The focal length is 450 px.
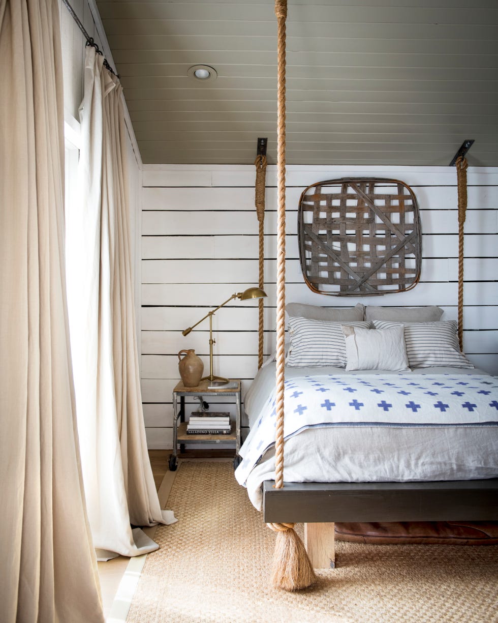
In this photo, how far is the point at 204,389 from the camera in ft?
9.89

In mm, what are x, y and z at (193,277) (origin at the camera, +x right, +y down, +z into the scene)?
(-422, -257, 3463)

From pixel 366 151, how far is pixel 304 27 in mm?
1109

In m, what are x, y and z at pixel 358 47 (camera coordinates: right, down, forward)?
(0.63, -1.53, 2.63)

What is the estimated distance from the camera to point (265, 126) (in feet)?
10.3

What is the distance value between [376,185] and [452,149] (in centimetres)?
59

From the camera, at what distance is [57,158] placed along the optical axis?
150 cm

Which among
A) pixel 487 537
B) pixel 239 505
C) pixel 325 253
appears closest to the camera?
pixel 487 537

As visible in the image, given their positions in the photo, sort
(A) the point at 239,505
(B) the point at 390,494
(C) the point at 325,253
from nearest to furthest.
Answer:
(B) the point at 390,494 < (A) the point at 239,505 < (C) the point at 325,253

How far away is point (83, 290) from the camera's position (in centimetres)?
198

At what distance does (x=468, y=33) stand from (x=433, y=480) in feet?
7.99

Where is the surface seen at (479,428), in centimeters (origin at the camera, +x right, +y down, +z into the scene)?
(89, 45, 174)

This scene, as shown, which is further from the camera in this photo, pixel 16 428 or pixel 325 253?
pixel 325 253

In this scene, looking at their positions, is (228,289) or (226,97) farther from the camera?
(228,289)

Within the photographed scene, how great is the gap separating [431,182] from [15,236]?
318cm

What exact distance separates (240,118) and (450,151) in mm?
1604

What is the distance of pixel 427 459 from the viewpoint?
171 cm

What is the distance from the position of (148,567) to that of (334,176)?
288 cm

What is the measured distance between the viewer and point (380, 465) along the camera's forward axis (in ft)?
5.62

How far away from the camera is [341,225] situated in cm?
346

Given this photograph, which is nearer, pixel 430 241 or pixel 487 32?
pixel 487 32

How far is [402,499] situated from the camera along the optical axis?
1.67 meters

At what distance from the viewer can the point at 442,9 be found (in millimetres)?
2443
